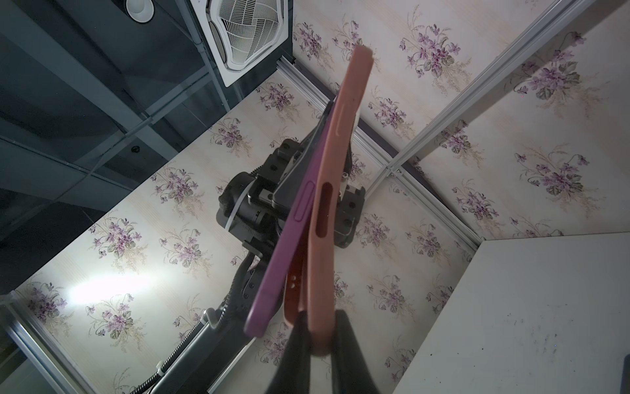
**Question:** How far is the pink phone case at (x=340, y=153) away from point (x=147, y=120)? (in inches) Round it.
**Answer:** around 113 in

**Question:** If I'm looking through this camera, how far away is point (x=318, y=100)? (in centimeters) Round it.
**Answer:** around 83 cm

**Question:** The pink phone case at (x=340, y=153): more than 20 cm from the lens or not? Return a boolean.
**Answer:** false

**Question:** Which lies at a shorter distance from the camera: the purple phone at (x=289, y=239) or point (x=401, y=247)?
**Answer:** the purple phone at (x=289, y=239)

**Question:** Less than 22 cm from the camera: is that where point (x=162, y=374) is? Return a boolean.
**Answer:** false

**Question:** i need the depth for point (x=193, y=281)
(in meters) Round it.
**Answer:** around 0.66 m

